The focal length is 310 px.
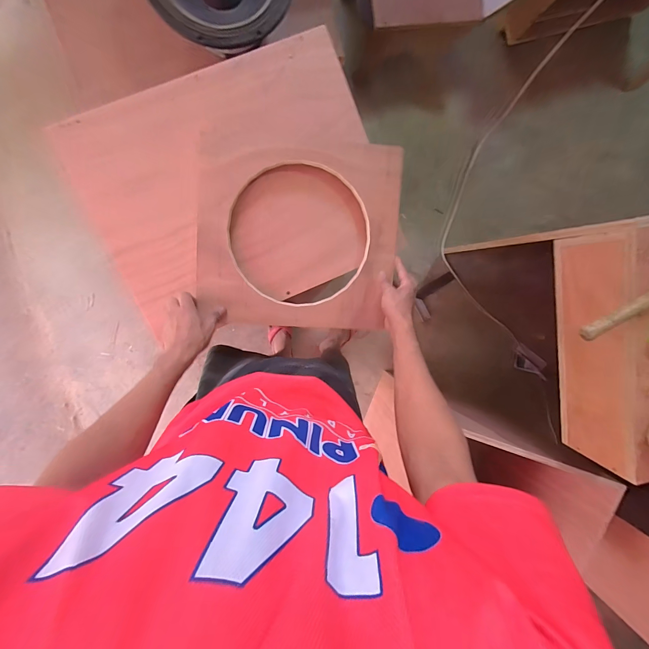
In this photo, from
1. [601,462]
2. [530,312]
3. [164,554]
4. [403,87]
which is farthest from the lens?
[530,312]

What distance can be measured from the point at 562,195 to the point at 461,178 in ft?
1.573

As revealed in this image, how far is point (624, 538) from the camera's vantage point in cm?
134.0

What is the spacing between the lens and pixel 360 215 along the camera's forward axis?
64.5 centimetres

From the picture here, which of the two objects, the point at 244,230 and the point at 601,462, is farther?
the point at 601,462

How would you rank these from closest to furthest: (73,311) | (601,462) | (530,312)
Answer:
(601,462)
(73,311)
(530,312)

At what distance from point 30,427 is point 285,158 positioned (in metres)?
1.658

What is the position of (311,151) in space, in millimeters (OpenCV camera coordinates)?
(-26, -340, 612)

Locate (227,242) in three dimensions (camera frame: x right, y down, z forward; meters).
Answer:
(-0.191, -0.162, 0.615)

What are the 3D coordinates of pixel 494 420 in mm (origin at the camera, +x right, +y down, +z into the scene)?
(776, 441, 1428)

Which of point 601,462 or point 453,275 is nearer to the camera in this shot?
point 601,462

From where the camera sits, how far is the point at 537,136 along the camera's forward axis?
4.636ft

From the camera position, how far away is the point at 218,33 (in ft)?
2.057

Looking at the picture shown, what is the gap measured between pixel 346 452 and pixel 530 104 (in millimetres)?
1790

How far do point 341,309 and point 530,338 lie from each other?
1464mm

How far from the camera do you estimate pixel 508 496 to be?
314mm

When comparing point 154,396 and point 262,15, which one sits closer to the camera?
point 154,396

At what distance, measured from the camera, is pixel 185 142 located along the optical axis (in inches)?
23.20

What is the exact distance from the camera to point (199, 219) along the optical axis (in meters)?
0.601

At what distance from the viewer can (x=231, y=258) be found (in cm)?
61.8

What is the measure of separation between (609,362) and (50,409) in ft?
6.683

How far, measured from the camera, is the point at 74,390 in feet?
4.606

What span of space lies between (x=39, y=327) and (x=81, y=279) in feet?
1.004
